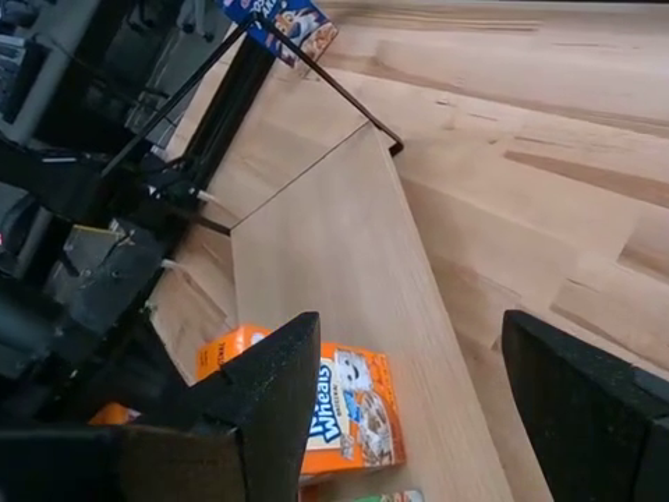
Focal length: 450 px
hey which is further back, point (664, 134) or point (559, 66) point (559, 66)
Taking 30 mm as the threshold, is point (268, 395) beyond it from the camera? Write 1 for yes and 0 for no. 1
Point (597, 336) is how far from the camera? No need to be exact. ~270 mm
